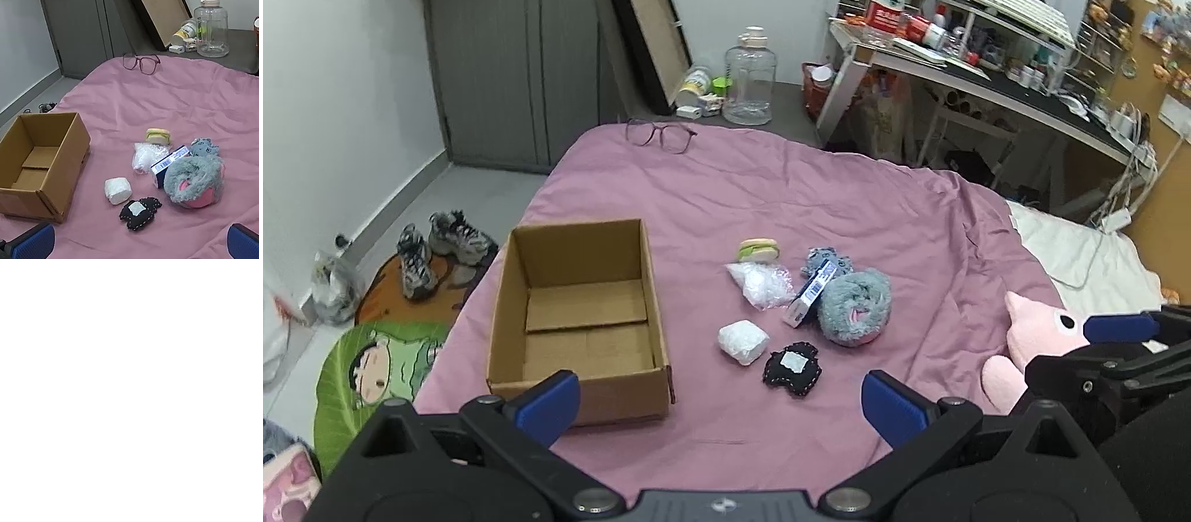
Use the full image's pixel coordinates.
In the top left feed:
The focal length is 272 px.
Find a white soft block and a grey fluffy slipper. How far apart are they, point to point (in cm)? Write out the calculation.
White soft block: at (118, 190), depth ≈ 45.8 cm
Grey fluffy slipper: at (193, 183), depth ≈ 40.0 cm
Offset in the image plane ≈ 11.8 cm
Depth offset = 45.8 - 40.0 = 5.8 cm
Straight-line distance = sqrt(offset in the image plane^2 + depth offset^2) = sqrt(11.8^2 + 5.8^2) = 13.1 cm
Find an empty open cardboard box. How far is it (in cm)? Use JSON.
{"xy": [34, 167], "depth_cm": 56.4}
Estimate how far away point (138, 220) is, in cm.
42.1
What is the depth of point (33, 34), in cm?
156.5
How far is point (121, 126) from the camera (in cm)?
62.4
